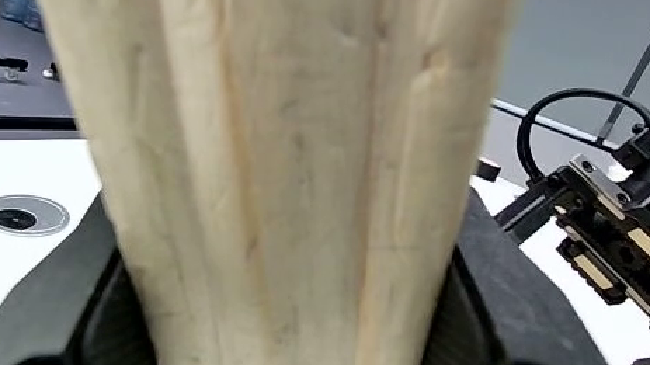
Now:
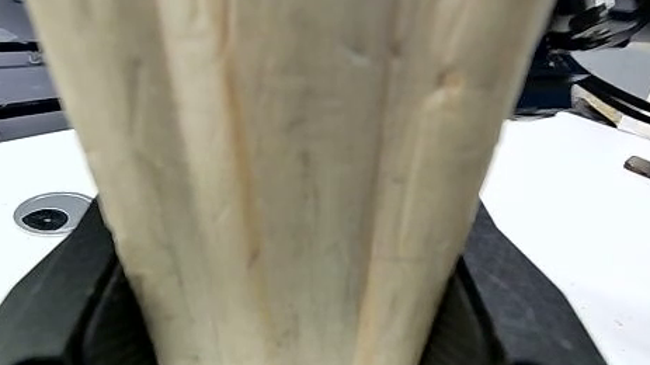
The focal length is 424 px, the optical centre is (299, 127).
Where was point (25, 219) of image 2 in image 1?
out of view
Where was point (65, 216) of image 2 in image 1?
[32, 218]
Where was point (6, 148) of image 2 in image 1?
out of view
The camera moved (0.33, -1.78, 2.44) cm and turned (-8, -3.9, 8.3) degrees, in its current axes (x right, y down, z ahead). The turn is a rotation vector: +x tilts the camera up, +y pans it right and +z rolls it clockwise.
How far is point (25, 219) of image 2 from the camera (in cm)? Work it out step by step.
Match in image 1: out of view, so can't triangulate
Estimated depth ≈ 31.6 cm
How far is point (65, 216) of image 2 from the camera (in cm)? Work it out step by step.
Match in image 1: (32, 218)
Lens distortion: small
Without the rotation = (32, 218) rotated by (8, 3.9, -8.3) degrees = (87, 188)
Shift in y = 188 - 216 = -28 px
Pixels from centre = 188 - 127 = 61 px
Depth = (focal length * move down - pixels from centre * move ahead) / shift = (424 * (-1.78) - 61 * 2.44) / (-28) = (-754.72 - 148.84) / (-28) = -903.56 / (-28) = 32.3 cm
